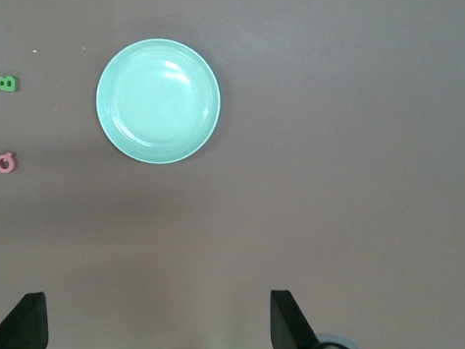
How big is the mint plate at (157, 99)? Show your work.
Actual size: about 19.9 cm
Opposite edges: (158, 38), (158, 163)
Size in pixels = 163 - 38 = 125 px
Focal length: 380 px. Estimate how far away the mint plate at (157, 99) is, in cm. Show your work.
Distance from the camera = focal length * actual size / size in pixels = 380 * 19.9 / 125 = 60.5 cm
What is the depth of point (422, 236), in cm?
66.7
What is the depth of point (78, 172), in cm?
65.7
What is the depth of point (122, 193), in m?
0.662
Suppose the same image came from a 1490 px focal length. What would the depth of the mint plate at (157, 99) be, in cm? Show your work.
Distance from the camera = focal length * actual size / size in pixels = 1490 * 19.9 / 125 = 237.2 cm
